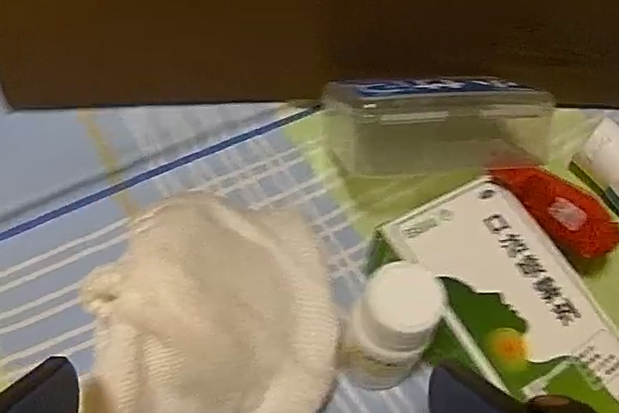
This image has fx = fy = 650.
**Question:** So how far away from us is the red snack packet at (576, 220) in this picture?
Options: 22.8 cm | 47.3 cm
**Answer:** 22.8 cm

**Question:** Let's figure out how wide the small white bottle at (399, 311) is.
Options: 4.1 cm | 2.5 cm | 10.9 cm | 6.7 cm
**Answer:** 2.5 cm

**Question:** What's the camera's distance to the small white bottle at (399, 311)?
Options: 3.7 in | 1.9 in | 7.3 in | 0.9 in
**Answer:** 7.3 in

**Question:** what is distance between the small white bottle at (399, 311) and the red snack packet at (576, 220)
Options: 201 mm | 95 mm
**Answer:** 95 mm

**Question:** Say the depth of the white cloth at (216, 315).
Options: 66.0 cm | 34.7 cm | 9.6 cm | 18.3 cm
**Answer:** 18.3 cm

